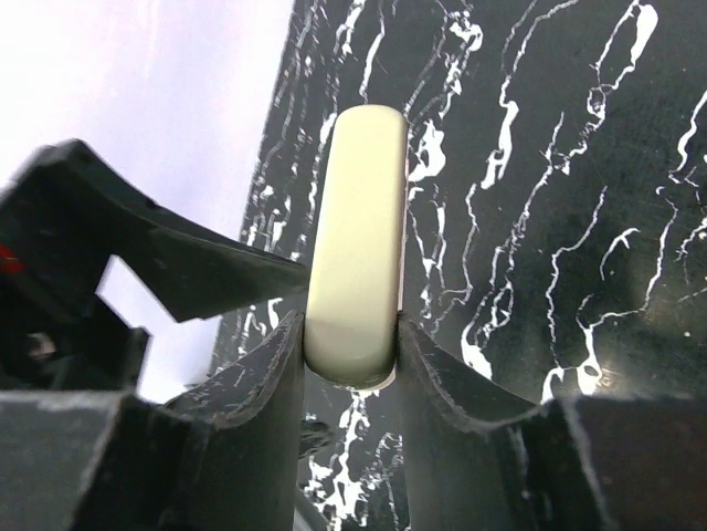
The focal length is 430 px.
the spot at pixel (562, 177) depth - 229 mm
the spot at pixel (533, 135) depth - 243 mm
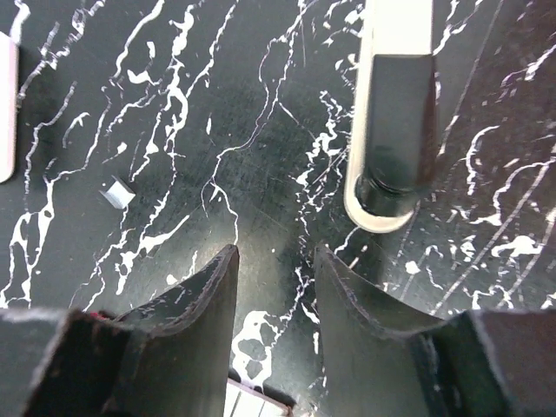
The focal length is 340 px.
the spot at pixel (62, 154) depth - 224 mm
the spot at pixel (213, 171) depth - 205 mm
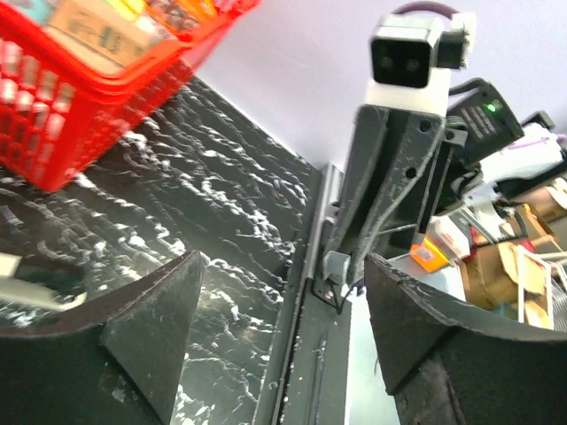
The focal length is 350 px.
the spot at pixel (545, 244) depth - 3356 mm
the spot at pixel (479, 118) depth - 284 mm
